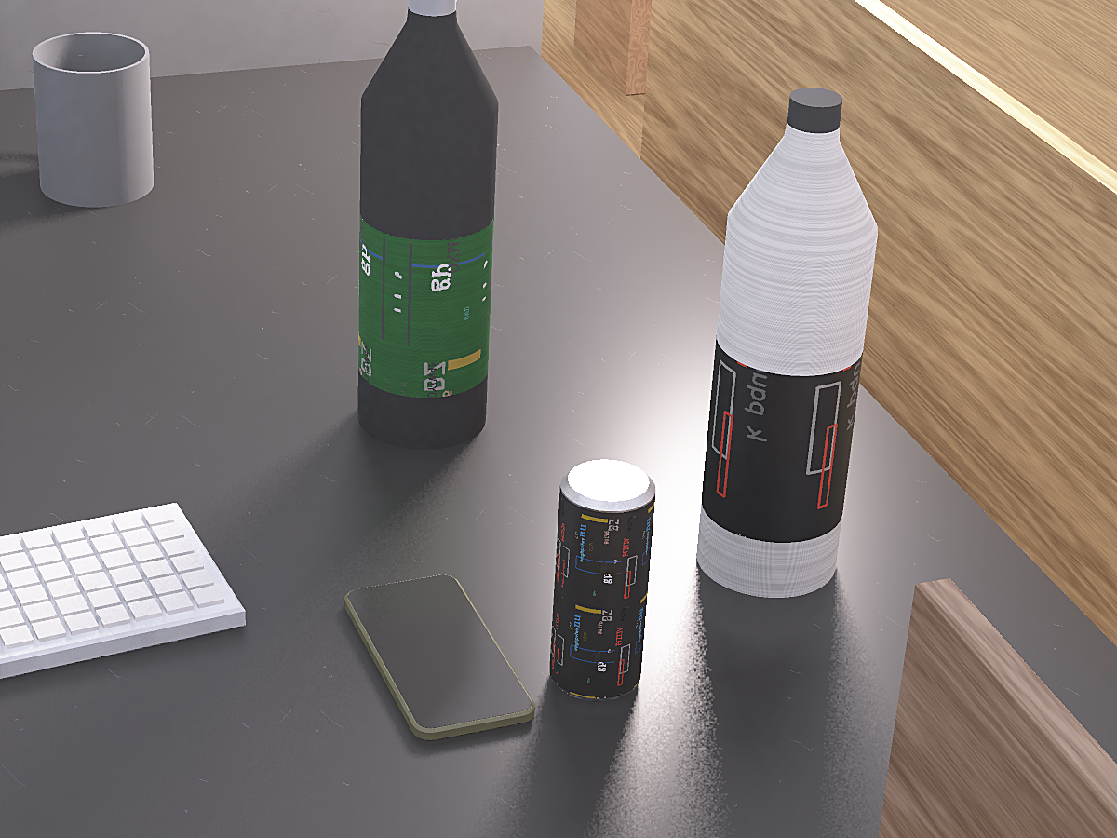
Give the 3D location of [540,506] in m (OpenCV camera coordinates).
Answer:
(-0.012, 0.056, 1.555)

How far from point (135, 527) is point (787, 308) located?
0.425m

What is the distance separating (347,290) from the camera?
1814 mm

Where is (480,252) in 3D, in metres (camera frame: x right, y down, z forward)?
(-0.051, -0.108, 1.561)

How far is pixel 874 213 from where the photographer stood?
6.415 ft

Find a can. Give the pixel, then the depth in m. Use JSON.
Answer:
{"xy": [601, 579], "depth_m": 1.326}

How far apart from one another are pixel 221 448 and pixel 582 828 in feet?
1.478

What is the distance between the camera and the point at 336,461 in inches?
62.69

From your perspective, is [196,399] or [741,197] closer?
[741,197]

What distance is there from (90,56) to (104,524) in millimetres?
603

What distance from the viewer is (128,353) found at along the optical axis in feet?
5.609

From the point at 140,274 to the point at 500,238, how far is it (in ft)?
0.942

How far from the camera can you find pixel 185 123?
6.830 ft

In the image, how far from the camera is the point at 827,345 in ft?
4.571

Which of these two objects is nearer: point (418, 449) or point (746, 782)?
point (746, 782)

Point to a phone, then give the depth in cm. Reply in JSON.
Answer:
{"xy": [438, 657], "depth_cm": 138.7}

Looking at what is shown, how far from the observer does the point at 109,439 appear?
1602mm

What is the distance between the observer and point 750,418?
1.420 metres
